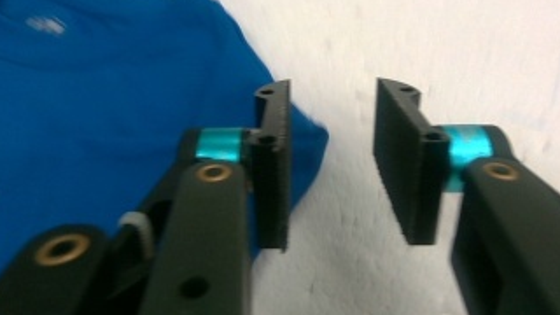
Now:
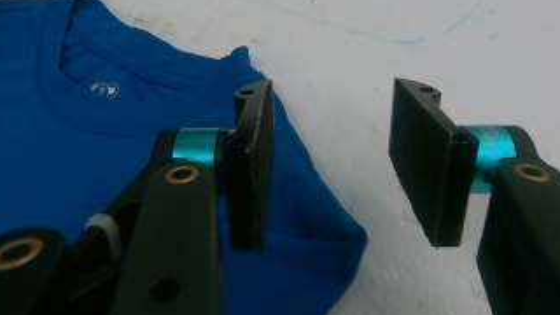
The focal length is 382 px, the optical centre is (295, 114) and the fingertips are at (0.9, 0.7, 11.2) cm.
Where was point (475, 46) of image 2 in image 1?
out of view
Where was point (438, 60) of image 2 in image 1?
out of view
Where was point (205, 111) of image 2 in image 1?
[161, 45]
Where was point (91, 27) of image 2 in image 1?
out of view
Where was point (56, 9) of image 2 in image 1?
out of view
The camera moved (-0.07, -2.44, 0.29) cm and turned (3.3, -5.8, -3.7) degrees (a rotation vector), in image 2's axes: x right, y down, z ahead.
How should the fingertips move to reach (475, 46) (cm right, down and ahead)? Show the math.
In image 1: out of view, so can't triangulate
Estimated depth ≈ 16.6 cm
Right of the camera = (x − centre x) × depth / focal length = (475 − 295) × 16.6 / 382 = 7.8 cm
Down from the camera = (y − centre y) × depth / focal length = (46 − 114) × 16.6 / 382 = -3.0 cm
Offset = (right, down, depth) − fingertips = (7.8, -3.0, 16.6) − (0.9, 0.7, 11.2) = (6.9, -3.7, 5.4) cm
Is that point where the fingertips would close? no
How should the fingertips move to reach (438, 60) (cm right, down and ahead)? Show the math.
In image 1: out of view, so can't triangulate
Estimated depth ≈ 16.5 cm
Right of the camera = (x − centre x) × depth / focal length = (438 − 295) × 16.5 / 382 = 6.2 cm
Down from the camera = (y − centre y) × depth / focal length = (60 − 114) × 16.5 / 382 = -2.3 cm
Offset = (right, down, depth) − fingertips = (6.2, -2.3, 16.5) − (0.9, 0.7, 11.2) = (5.3, -3.0, 5.3) cm
Is that point where the fingertips would close? no
